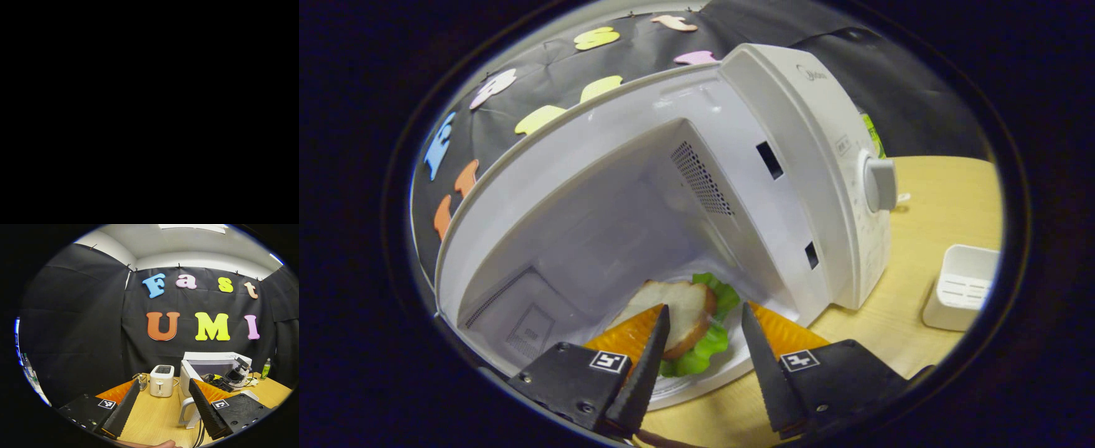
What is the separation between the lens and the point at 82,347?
0.622 metres

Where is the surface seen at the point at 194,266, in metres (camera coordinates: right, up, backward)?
(0.524, 1.037, -0.883)

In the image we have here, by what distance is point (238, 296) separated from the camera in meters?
0.665

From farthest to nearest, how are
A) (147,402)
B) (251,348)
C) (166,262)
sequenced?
(166,262) > (251,348) > (147,402)

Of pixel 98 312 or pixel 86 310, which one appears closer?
pixel 86 310

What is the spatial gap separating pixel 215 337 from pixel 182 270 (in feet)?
3.143

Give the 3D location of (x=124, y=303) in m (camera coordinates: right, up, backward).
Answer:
(-0.275, 0.381, -0.981)

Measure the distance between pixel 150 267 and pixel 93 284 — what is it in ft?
2.880

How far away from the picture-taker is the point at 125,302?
3.219 ft

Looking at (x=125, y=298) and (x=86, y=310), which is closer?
(x=86, y=310)

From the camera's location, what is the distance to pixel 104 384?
723mm

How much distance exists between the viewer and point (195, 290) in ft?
2.770

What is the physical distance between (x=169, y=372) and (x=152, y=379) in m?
0.113

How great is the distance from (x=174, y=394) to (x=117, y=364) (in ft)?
1.951

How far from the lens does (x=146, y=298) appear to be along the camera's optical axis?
989mm

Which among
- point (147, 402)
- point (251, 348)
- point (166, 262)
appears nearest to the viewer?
point (147, 402)

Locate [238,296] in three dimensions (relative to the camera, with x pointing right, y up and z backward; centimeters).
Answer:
(94.2, 51.9, -66.5)

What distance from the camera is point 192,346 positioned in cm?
82.7

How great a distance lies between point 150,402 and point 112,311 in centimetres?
84.4

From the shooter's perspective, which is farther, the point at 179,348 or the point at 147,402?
the point at 179,348

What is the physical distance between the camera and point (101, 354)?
74.9cm

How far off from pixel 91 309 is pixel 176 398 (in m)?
0.901

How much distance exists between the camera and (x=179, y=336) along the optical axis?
868mm
